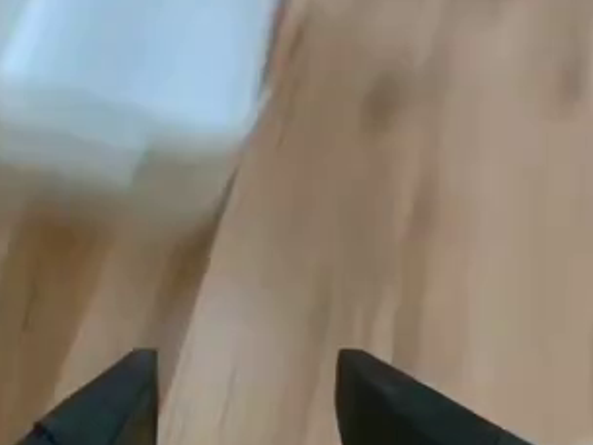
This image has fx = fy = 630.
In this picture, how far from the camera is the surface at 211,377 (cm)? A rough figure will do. 26 cm
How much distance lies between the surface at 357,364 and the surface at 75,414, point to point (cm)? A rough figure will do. 4 cm
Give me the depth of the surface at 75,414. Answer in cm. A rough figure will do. 7 cm
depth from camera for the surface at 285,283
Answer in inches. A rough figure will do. 11 in
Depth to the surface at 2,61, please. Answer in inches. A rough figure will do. 12 in
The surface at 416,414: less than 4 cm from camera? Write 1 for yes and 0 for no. 0
